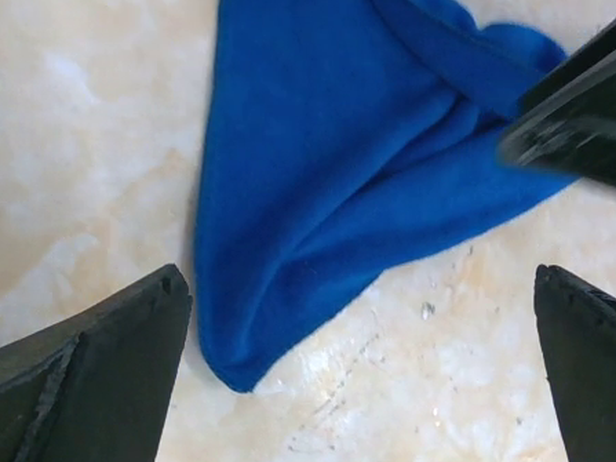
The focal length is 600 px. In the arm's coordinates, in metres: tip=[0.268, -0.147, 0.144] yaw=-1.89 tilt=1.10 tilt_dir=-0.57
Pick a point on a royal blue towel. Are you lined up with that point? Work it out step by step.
Royal blue towel: pixel (368, 90)
Spot straight below the gripper: (236, 292)
Offset right in the image ≈ 0.065 m
Offset up in the image ≈ 0.103 m
Image right, in the arm's axes = (cos(yaw), sin(yaw)) = (cos(-1.89), sin(-1.89)) = (-0.314, -0.949)
Image up, in the arm's axes = (-sin(yaw), cos(yaw)) = (0.949, -0.314)
Move = offset right × image right + offset up × image up = 0.065 × (-0.314, -0.949) + 0.103 × (0.949, -0.314) = (0.077, -0.094) m
Goal = tip + move = (0.268, -0.147) + (0.077, -0.094) = (0.345, -0.241) m
Length of the move = √(0.077² + (-0.094)²) = 0.122 m
Lined up (within 0.02 m)? 0.122 ≥ 0.02, so no
